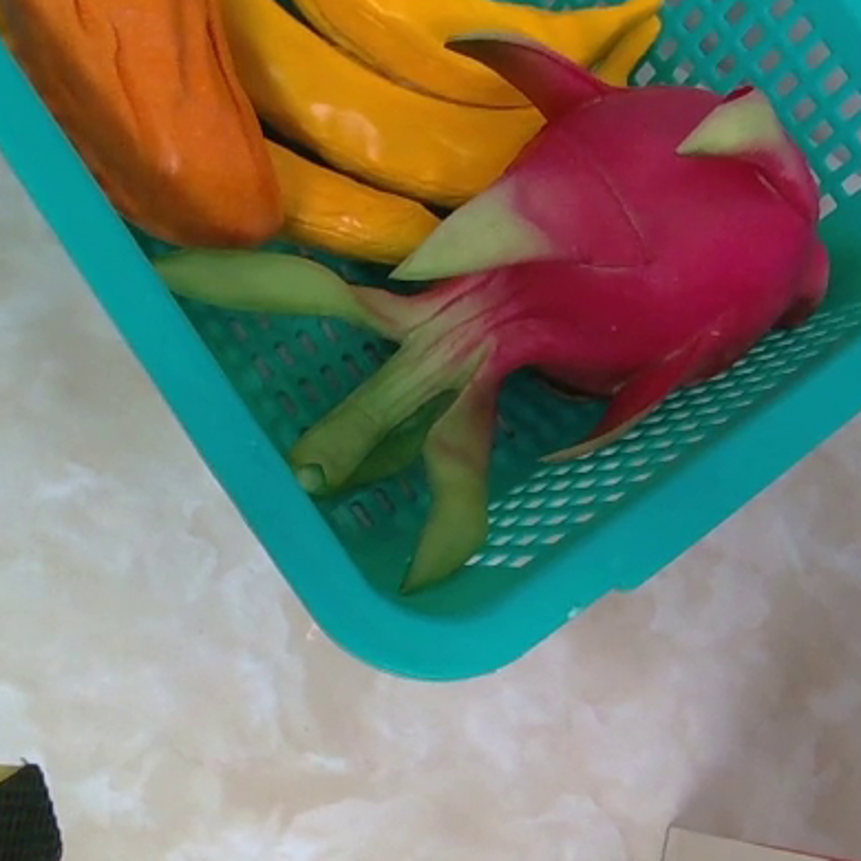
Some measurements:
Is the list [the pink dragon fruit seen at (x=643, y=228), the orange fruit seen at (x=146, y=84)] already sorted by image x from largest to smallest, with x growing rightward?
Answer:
yes
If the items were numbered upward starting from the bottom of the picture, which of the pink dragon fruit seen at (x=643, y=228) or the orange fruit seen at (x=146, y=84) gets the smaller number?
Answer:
the pink dragon fruit
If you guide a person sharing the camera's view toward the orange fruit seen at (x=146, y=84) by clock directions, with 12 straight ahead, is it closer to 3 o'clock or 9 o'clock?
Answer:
9 o'clock
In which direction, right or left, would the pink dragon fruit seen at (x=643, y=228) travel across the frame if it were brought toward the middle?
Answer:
left
